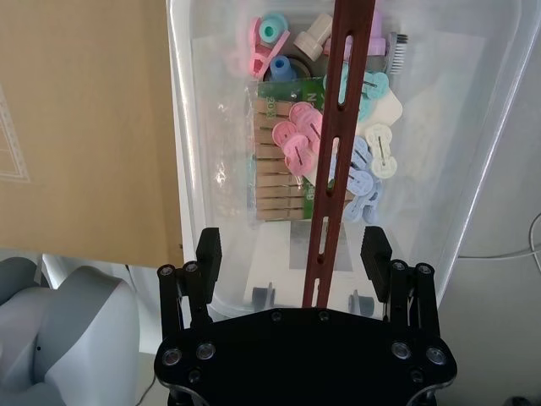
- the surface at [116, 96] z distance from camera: 39.2 centimeters
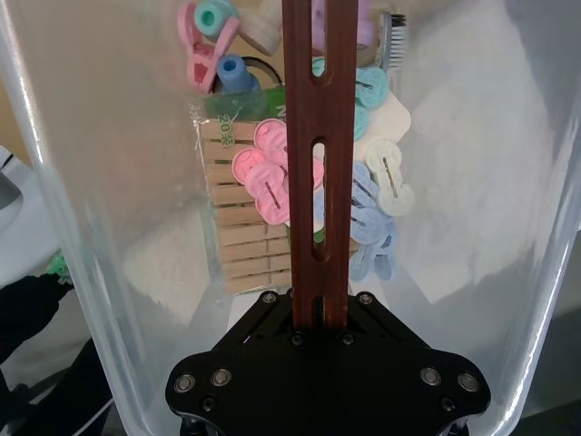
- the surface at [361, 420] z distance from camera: 9.9 centimeters
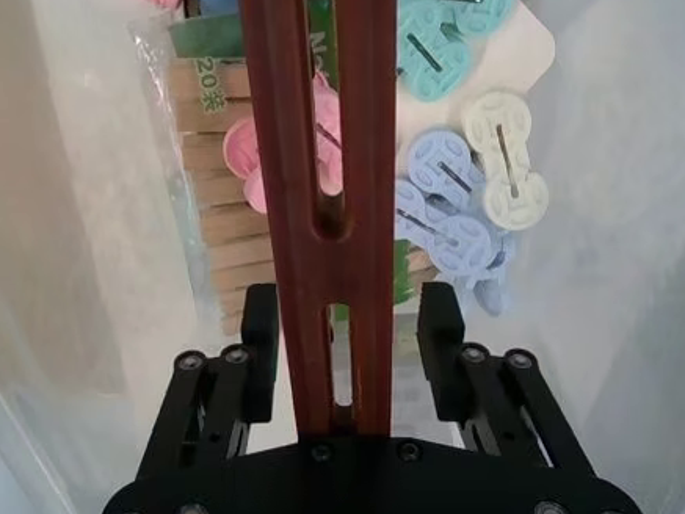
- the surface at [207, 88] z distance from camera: 22.7 centimeters
